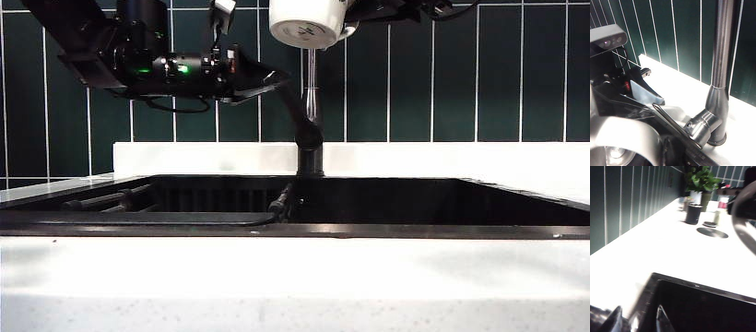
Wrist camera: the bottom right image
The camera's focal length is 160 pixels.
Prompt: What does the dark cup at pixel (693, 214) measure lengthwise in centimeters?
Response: 11.7 cm.

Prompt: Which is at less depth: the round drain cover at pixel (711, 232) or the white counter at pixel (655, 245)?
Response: The white counter.

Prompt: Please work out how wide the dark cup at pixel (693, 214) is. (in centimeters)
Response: 7.3 cm.

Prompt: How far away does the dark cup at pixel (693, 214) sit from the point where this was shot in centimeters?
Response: 87.7 cm.

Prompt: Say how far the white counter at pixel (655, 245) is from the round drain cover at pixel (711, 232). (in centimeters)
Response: 37.4 cm.

